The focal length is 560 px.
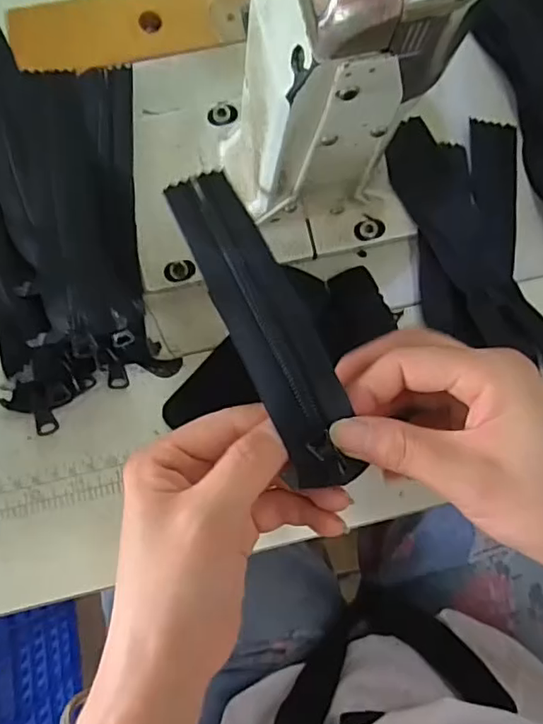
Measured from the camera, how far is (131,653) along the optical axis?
0.679 feet

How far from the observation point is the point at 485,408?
21.9 cm

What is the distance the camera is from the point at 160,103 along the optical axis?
1.088 ft

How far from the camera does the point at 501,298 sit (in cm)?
32.1

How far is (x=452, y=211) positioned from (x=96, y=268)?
8.07 inches

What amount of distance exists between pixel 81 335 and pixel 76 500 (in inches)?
3.67

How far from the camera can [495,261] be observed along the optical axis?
33.3 cm

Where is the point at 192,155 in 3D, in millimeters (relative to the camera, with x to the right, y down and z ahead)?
(-46, -119, 327)

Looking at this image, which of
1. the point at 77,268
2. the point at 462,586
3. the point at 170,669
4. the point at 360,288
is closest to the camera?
the point at 170,669

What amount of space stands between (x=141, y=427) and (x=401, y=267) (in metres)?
0.177

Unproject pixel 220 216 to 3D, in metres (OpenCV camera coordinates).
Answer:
(-0.024, -0.069, 0.268)

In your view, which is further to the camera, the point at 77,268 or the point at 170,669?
the point at 77,268

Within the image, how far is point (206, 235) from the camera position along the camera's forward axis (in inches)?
10.40

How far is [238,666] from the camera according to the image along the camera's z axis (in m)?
0.425

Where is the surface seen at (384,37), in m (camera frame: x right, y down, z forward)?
(0.035, -0.099, 0.174)

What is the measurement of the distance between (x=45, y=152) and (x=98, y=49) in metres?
0.076

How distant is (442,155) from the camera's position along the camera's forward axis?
1.093ft

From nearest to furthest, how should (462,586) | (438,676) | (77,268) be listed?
1. (77,268)
2. (438,676)
3. (462,586)

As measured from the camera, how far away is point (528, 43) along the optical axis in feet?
1.111

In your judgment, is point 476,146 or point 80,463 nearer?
point 80,463

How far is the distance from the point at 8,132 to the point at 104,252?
9.4 cm

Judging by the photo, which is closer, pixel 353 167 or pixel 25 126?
pixel 353 167

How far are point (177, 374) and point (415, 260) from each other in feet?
0.510
